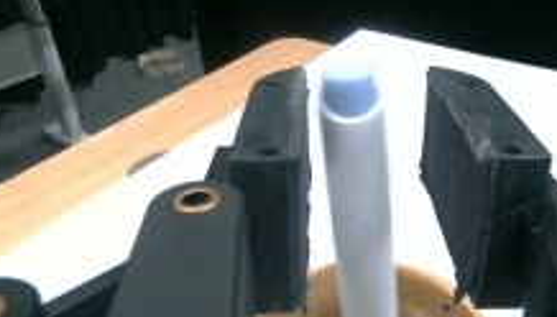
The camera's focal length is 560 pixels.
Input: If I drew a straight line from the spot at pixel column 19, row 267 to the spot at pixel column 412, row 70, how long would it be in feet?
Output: approx 1.1 ft
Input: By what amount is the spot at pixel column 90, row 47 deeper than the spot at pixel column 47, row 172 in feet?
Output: It's 5.4 ft deeper.
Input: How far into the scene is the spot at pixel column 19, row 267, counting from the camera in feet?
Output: I'd say 1.0 ft.
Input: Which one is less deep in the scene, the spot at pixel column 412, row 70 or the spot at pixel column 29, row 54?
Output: the spot at pixel column 412, row 70
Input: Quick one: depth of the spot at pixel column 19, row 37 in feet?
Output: Maybe 5.2 ft.
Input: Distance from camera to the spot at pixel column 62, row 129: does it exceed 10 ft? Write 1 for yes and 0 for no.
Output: 0
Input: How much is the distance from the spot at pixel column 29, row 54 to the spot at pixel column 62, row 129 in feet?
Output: roughly 0.7 ft
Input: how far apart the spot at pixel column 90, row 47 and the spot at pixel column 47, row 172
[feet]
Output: Somewhere around 5.8 ft.
